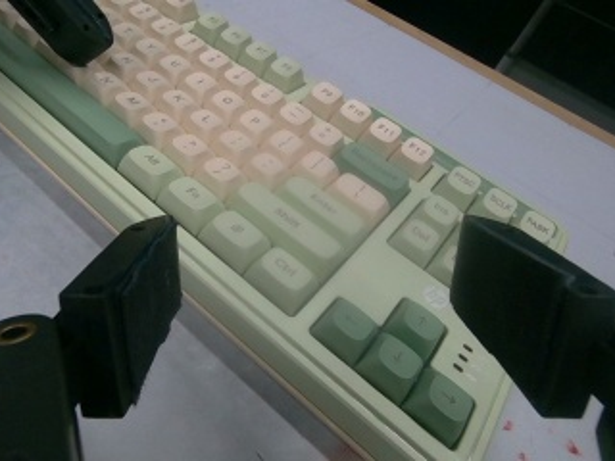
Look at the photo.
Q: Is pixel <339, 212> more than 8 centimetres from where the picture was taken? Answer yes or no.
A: yes
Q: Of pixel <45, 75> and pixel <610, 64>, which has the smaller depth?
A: pixel <45, 75>
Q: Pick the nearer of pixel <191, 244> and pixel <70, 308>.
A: pixel <70, 308>
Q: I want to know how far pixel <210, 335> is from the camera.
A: 15.4 centimetres
